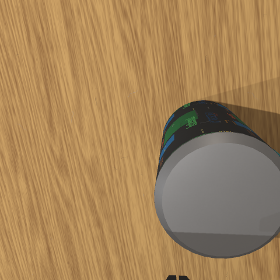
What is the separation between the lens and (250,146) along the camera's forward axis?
137 millimetres

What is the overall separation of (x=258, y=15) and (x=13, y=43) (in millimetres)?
196

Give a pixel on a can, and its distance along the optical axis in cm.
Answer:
[219,183], 14.3 cm

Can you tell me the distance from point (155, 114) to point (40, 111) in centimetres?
9.9

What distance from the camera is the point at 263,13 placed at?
233 mm

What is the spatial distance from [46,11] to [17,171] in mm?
141

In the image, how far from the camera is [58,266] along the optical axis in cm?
31.0

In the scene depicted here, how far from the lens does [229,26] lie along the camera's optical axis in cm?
23.8

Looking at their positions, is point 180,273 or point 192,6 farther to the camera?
point 180,273

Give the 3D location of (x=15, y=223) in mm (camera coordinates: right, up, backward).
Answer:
(-119, -80, -302)

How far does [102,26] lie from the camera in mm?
248

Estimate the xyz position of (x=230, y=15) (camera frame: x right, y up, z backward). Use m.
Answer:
(0.069, 0.095, -0.236)

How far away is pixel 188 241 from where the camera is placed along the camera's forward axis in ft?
0.50

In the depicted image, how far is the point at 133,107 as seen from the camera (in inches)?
10.31

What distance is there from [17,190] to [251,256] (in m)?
0.23

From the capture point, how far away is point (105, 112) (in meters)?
0.27
